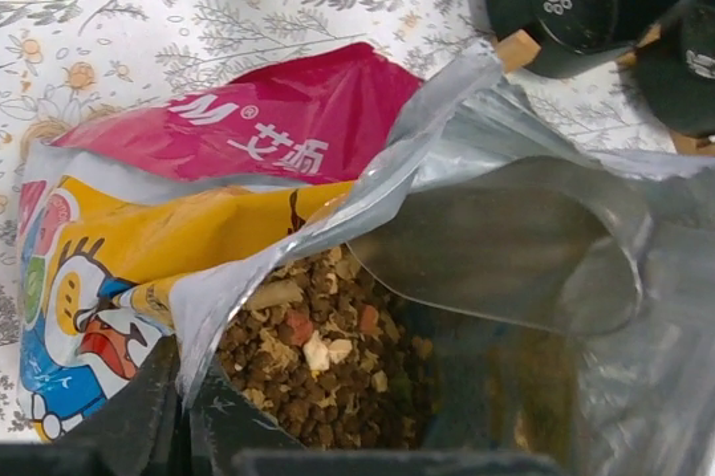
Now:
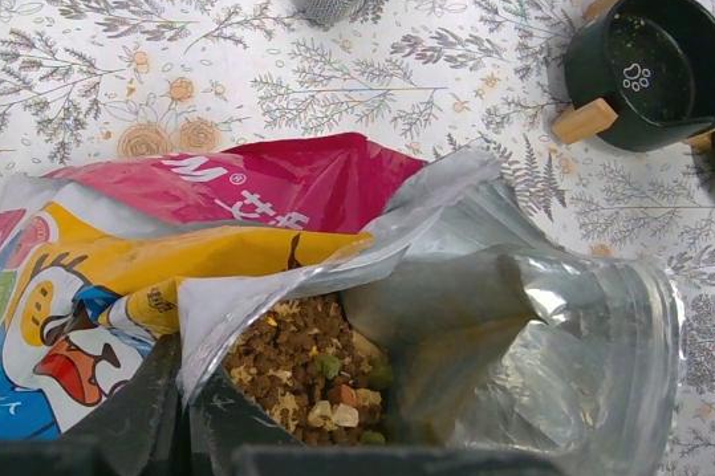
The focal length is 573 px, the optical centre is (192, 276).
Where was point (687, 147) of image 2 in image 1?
[613, 65]
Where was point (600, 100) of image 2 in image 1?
[521, 31]
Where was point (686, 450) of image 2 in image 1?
hidden
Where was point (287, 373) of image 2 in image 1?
hidden
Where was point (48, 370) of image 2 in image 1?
moved
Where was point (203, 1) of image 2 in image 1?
out of view
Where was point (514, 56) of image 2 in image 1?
out of view
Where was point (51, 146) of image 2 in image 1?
out of view
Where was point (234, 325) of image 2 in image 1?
moved
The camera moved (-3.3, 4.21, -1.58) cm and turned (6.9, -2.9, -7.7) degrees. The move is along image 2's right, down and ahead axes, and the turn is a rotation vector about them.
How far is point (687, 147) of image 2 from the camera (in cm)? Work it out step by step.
Match in image 1: (613, 65)
Lens distortion: too large to triangulate
Estimated depth ~ 50.9 cm
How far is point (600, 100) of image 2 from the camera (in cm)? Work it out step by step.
Match in image 1: (521, 31)
Lens distortion: small
With the camera's turn undone = (521, 31) rotated by (-6.9, 2.9, 7.7) degrees = (572, 149)
Shift in y = 149 - 100 = 49 px
Pixels from centre = 149 - 276 = -127 px
Depth = (focal length * move down - pixels from centre * move ahead) / shift = (573 * 4.21 - (-127) * (-1.58)) / 49 = (2412.33 - 200.66) / 49 = 2211.67 / 49 = 45.1 cm
